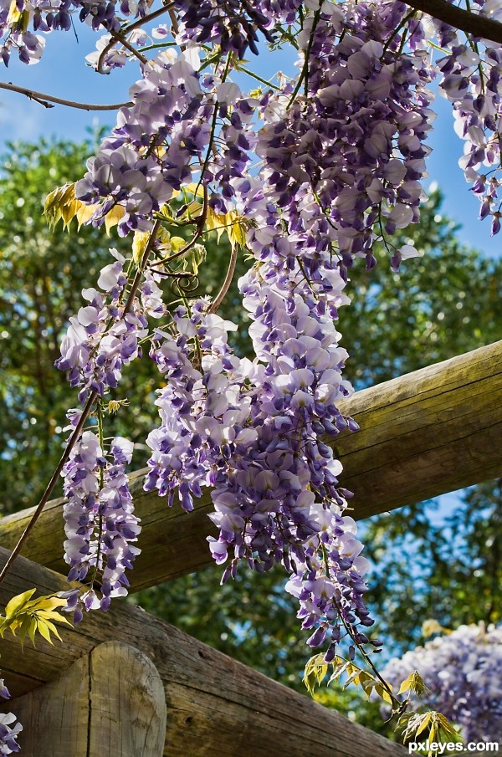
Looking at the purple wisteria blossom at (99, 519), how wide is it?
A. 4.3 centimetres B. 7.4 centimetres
B. 7.4 centimetres
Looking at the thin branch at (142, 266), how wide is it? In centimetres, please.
0.5 centimetres
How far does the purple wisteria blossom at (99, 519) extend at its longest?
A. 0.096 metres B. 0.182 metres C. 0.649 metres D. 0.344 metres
B. 0.182 metres
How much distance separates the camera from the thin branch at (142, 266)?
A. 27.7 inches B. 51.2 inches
B. 51.2 inches
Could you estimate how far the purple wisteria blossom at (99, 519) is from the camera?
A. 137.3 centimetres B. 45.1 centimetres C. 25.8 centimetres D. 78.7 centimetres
A. 137.3 centimetres
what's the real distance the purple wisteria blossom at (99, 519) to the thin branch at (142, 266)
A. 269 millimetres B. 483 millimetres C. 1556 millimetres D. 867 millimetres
A. 269 millimetres
